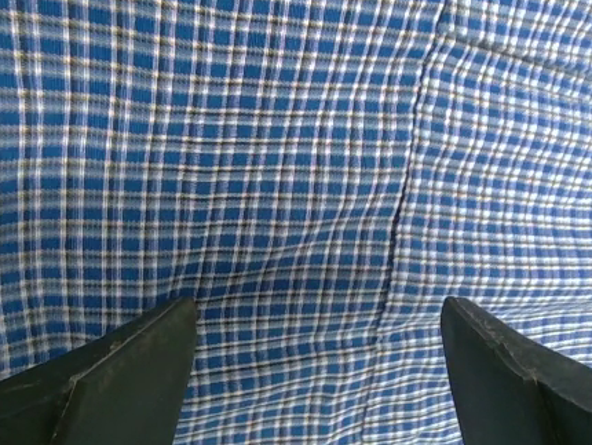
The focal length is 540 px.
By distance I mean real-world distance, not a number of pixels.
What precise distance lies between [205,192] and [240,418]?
7.3cm

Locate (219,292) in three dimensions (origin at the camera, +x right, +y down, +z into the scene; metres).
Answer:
(-0.021, 0.020, 0.152)

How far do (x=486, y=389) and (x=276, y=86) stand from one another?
0.088m

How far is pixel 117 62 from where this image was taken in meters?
0.127

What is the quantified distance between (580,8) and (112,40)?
136mm

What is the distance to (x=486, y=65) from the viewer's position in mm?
158

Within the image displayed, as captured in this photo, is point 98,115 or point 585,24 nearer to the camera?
point 98,115

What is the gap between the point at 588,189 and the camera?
185 mm

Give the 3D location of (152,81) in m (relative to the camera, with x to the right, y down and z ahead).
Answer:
(-0.034, -0.033, 0.131)

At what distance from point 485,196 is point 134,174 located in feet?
0.351

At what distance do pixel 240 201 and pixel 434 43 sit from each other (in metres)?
0.070

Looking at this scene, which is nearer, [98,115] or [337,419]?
[98,115]

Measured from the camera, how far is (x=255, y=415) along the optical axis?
0.168 metres

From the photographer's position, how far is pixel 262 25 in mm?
135

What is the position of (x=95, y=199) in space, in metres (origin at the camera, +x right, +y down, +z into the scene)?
(-0.048, -0.005, 0.134)

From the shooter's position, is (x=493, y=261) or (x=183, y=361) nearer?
(x=183, y=361)

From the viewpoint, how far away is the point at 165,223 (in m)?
0.141

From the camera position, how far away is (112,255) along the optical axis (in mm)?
139

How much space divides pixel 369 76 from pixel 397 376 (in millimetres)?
100

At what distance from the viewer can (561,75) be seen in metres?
0.168

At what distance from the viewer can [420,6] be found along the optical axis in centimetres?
14.6
